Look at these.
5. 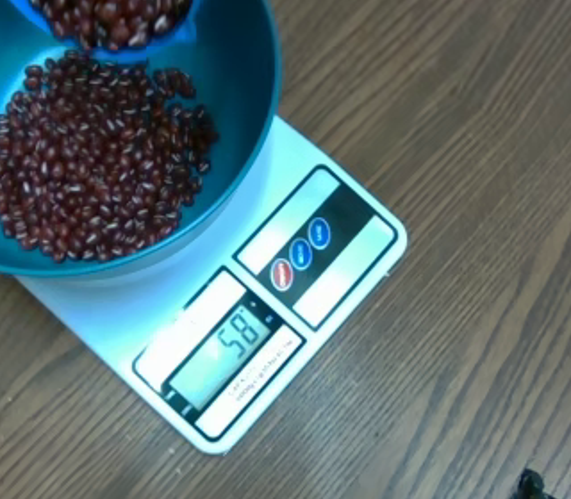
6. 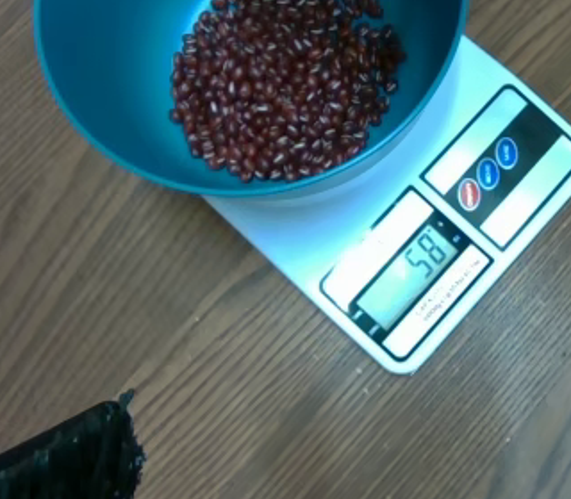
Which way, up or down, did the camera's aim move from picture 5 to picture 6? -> down
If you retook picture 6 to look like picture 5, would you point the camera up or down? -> up
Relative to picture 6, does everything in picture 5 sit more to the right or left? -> left
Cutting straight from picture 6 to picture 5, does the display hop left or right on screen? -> left
